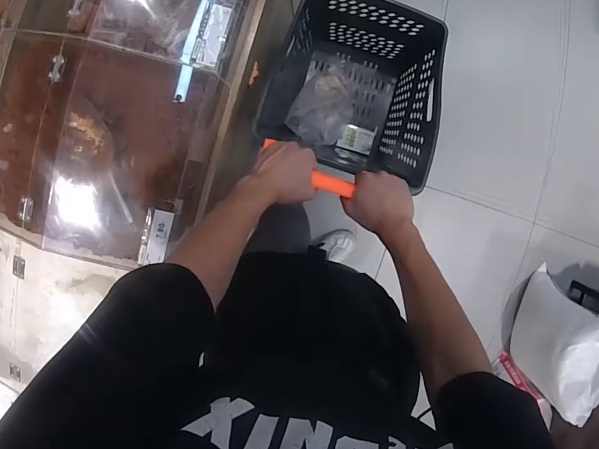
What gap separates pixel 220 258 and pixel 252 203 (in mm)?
107

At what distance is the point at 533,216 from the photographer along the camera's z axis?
4.657ft

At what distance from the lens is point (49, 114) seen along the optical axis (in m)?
0.509

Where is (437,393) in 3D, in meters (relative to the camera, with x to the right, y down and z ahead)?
(0.156, 0.189, 0.395)

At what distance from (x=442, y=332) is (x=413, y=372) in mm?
90

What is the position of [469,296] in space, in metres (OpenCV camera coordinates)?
(0.700, 0.304, 1.508)

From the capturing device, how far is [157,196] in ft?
1.950

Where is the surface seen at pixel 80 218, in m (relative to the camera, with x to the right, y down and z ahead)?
(-0.350, -0.004, 0.567)

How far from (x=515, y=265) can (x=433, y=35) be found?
40.30 inches

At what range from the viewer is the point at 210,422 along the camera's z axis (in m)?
0.236

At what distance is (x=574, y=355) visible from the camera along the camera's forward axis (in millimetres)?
1105

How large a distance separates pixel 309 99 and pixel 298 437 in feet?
3.404

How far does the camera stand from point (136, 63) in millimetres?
540

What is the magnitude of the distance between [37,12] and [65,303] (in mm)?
581

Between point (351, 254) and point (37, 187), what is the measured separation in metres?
1.041

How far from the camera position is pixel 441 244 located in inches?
59.39

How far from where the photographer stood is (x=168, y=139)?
1.901ft

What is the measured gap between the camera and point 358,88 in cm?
127.7
